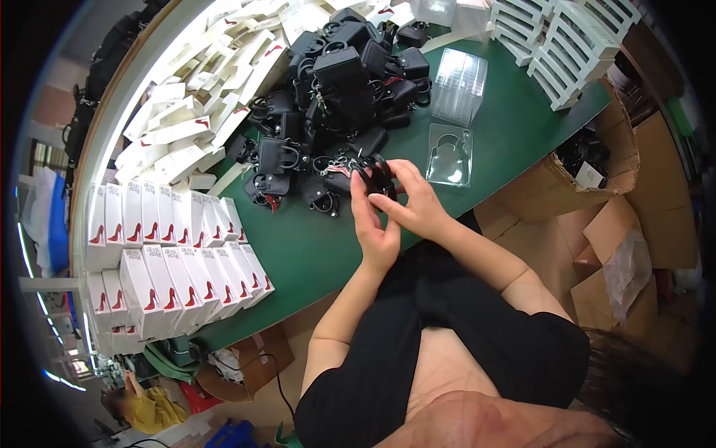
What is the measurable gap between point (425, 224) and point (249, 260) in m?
0.42

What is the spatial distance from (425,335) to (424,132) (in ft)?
1.39

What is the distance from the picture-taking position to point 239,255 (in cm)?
47.9

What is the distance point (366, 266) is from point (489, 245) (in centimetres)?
19.5

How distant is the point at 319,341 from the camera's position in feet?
1.17

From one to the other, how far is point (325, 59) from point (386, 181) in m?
0.23

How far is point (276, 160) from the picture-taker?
1.377 feet

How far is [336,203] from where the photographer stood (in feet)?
1.60

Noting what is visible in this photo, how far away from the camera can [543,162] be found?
46.1cm

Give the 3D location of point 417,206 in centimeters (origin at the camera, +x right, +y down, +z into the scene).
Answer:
(6.9, -2.6, 30.8)

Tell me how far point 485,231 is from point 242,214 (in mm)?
1093

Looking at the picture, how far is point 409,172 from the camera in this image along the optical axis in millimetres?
313

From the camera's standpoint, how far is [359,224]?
1.046 ft

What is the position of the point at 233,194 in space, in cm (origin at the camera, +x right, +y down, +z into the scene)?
(-37.2, -8.7, 56.2)

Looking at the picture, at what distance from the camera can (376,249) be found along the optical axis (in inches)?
12.63

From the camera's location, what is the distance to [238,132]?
54.8cm

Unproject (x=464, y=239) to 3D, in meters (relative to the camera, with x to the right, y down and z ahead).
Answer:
(0.147, 0.021, 0.322)
